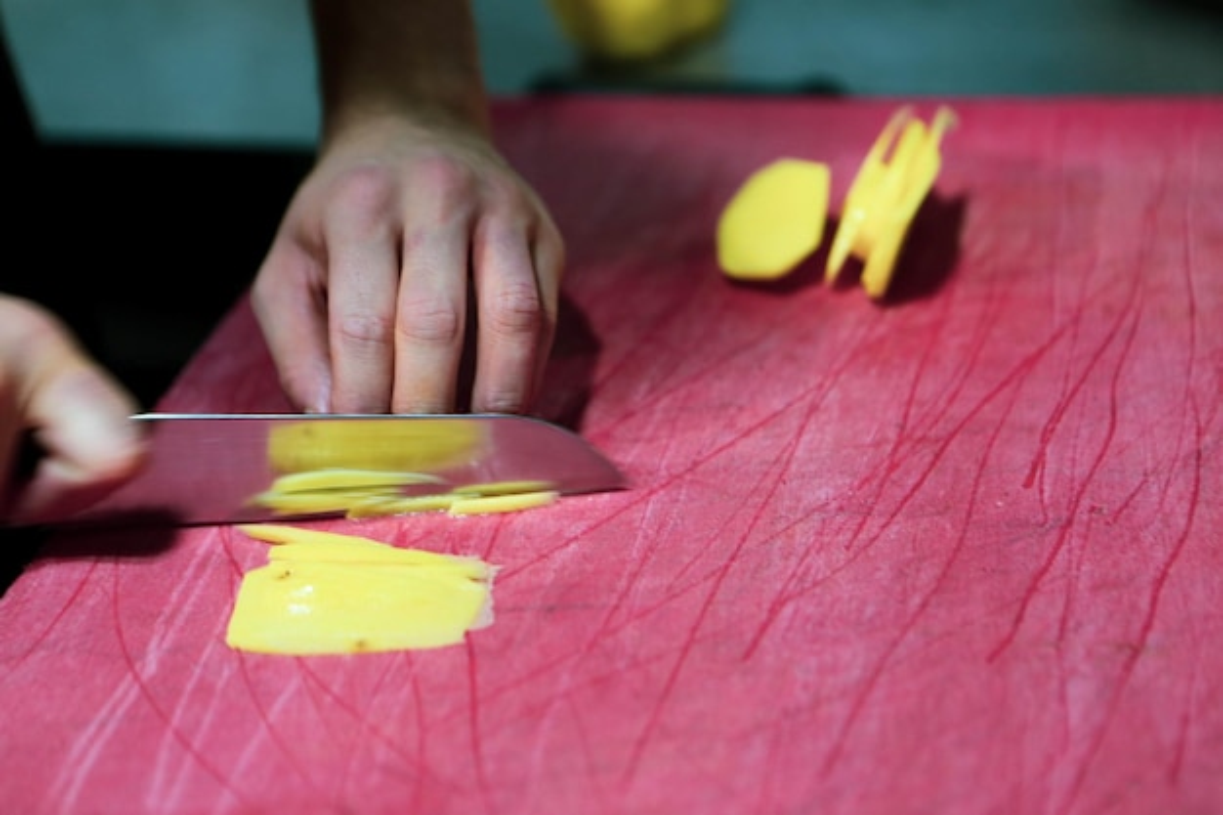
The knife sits 22 inches from the camera.
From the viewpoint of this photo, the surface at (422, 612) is 21 inches away.
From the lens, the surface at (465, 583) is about 21 inches away.
